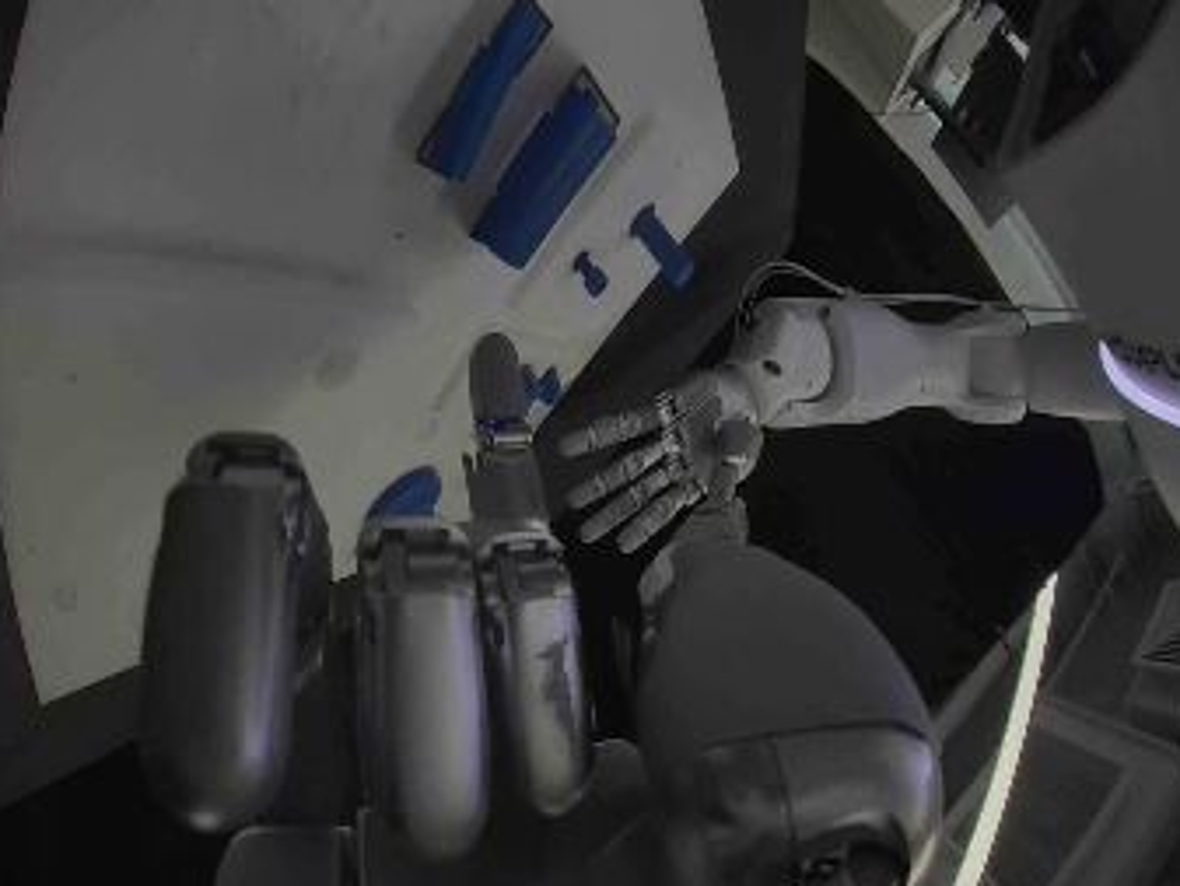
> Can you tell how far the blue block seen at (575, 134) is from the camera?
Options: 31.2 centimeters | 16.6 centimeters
16.6 centimeters
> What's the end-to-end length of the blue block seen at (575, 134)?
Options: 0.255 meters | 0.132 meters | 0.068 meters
0.068 meters
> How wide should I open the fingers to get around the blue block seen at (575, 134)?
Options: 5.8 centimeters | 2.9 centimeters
2.9 centimeters
